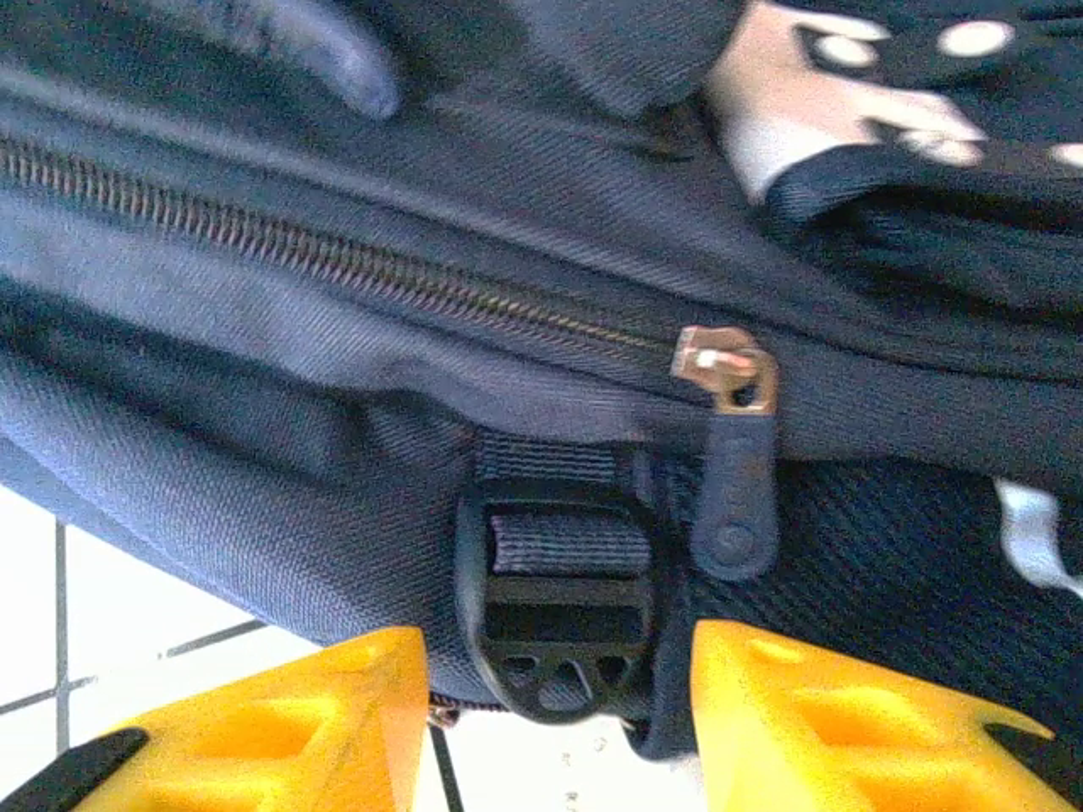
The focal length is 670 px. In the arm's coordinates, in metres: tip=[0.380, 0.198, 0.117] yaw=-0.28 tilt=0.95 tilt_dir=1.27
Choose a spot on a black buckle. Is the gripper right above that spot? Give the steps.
Black buckle: pixel (555, 591)
Going straight down, the gripper lands at: (553, 672)
Error right in the image ≈ 0.001 m
Error up in the image ≈ 0.012 m
Image right, in the arm's axes = (cos(yaw), sin(yaw)) = (cos(-0.28), sin(-0.28)) = (0.961, -0.276)
Image up, in the arm's axes = (-sin(yaw), cos(yaw)) = (0.276, 0.961)
Move = error right · image right + error up · image up = 0.001 · (0.961, -0.276) + 0.012 · (0.276, 0.961) = (0.004, 0.011) m
Goal = tip + move = (0.380, 0.198) + (0.004, 0.011) = (0.384, 0.209) m
Distance to move = √(0.004² + 0.011²) = 0.012 m
Lined up (within 0.02 m)? 0.012 < 0.02, so yes
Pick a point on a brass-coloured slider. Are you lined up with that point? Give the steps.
Brass-coloured slider: pixel (733, 376)
Going straight down, the gripper lands at: (553, 672)
Error right in the image ≈ 0.029 m
Error up in the image ≈ 0.041 m
Image right, in the arm's axes = (cos(yaw), sin(yaw)) = (cos(-0.28), sin(-0.28)) = (0.961, -0.276)
Image up, in the arm's axes = (-sin(yaw), cos(yaw)) = (0.276, 0.961)
Move = error right · image right + error up · image up = 0.029 · (0.961, -0.276) + 0.041 · (0.276, 0.961) = (0.039, 0.031) m
Goal = tip + move = (0.380, 0.198) + (0.039, 0.031) = (0.419, 0.229) m
Distance to move = √(0.039² + 0.031²) = 0.050 m
Lined up (within 0.02 m)? 0.050 ≥ 0.02, so no
